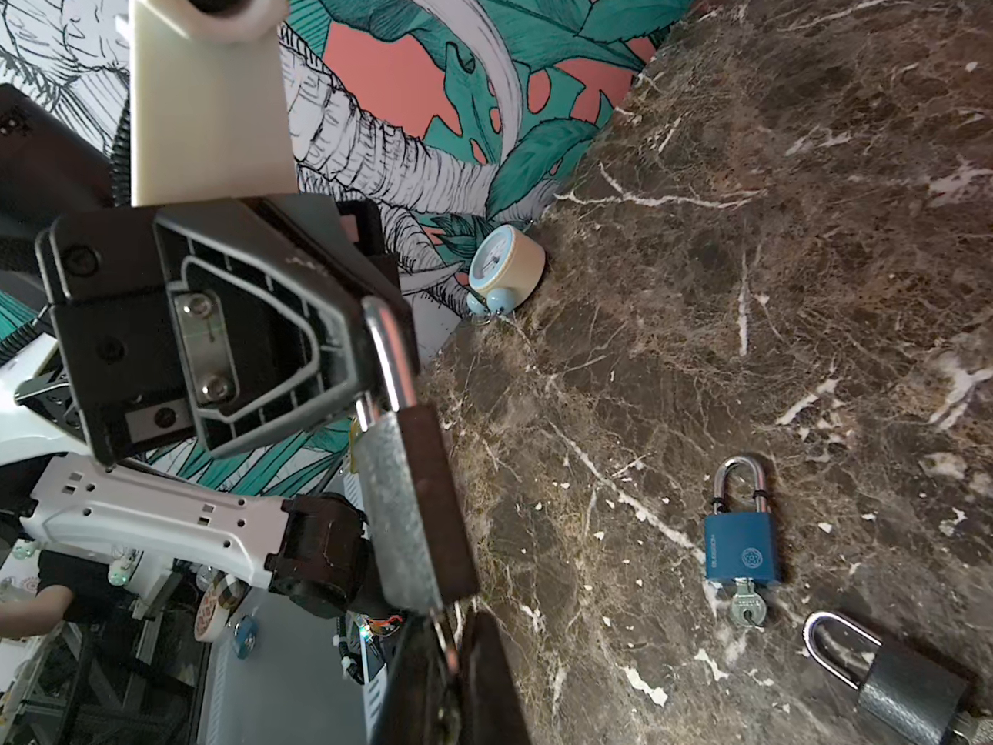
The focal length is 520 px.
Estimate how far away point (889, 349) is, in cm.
29.0
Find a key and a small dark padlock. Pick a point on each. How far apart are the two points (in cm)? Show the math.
Key: at (750, 609), depth: about 28.0 cm
Small dark padlock: at (908, 689), depth: about 21.6 cm
Gap in the image plane: about 2.9 cm
Depth gap = 28.0 - 21.6 = 6.4 cm
Distance = sqrt(gap in the image plane^2 + depth gap^2) = sqrt(2.9^2 + 6.4^2) = 7.0 cm
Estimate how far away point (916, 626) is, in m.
0.232
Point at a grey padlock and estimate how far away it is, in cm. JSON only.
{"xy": [416, 522], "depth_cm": 8.2}
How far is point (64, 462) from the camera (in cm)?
42.3
